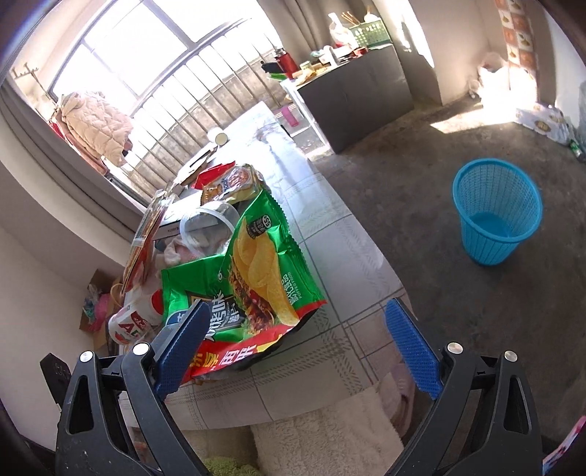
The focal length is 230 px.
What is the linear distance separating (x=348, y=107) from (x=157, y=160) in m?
2.00

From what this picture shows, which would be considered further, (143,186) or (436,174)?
(143,186)

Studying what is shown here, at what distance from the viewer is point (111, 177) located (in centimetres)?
113.4

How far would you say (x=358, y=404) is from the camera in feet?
0.56

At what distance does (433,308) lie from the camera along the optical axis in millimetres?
509

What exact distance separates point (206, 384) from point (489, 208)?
2.604 ft

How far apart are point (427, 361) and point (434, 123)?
3.719 ft

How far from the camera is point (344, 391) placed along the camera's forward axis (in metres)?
0.15

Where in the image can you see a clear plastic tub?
(208, 227)

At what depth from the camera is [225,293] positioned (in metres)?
0.24

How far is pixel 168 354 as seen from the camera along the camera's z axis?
6.6cm

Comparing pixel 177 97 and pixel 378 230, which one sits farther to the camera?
pixel 177 97

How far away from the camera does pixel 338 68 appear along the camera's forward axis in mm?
733

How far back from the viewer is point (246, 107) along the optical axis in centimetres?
185.9

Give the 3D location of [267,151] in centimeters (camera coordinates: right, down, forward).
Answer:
(-6.1, -17.1, 40.2)

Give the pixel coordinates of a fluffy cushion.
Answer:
(322, 439)

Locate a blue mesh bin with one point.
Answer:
(494, 212)

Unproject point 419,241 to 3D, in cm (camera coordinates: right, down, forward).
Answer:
(37.1, 0.0, 62.3)

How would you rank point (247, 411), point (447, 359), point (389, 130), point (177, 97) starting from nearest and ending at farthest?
point (447, 359), point (247, 411), point (389, 130), point (177, 97)

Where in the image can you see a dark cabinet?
[359, 95]

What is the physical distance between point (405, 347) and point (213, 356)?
6.47 inches
